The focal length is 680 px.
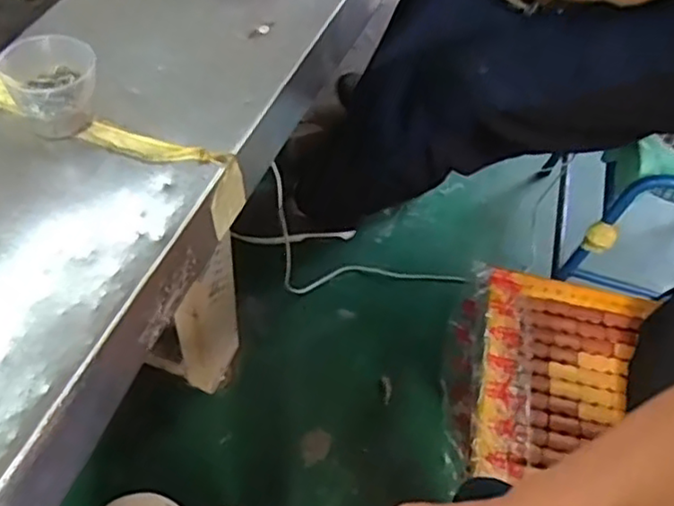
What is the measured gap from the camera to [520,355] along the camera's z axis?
2.172ft

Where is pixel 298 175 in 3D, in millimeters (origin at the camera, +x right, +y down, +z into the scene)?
(-66, -131, 1155)

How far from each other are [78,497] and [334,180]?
0.631 metres

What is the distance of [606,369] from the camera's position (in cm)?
65.4

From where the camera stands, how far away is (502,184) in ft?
4.241

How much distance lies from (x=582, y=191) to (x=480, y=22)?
439 millimetres

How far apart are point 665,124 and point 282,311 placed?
24.62 inches

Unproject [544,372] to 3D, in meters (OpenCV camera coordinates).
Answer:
(0.194, 0.112, 0.654)

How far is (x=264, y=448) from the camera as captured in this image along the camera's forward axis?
1.031 meters

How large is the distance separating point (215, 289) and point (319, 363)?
0.975 feet

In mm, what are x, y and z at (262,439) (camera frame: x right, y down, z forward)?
(-116, 287, 1037)

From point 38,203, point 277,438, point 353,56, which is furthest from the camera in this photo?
point 353,56

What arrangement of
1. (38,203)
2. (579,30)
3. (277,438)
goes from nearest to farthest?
(38,203) → (579,30) → (277,438)

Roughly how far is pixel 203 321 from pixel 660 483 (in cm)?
61.1

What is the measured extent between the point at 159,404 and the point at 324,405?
258 millimetres

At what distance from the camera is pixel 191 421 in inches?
40.73

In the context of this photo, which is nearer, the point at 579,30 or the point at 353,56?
the point at 579,30

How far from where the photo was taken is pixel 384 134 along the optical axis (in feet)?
3.266

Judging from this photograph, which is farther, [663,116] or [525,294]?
[663,116]

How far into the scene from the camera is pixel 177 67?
53.9 cm

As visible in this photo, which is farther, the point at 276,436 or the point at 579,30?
the point at 276,436

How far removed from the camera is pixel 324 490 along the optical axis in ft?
3.253

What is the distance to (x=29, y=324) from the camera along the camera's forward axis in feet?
1.266
